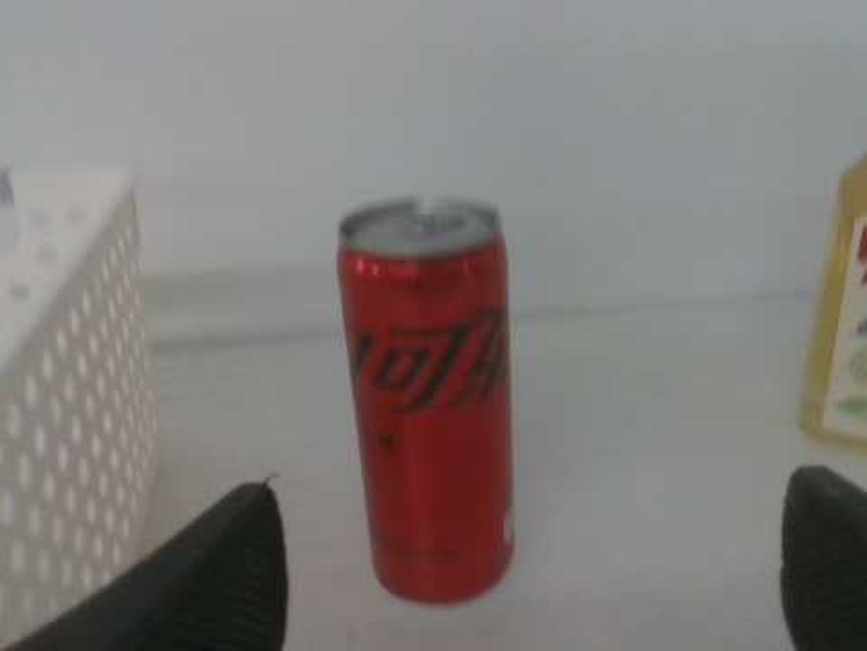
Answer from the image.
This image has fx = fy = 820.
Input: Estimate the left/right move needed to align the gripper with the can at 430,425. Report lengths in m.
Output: 0.029 left
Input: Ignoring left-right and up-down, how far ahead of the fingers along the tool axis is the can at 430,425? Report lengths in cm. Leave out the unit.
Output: 13.4
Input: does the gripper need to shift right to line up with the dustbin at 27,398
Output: no
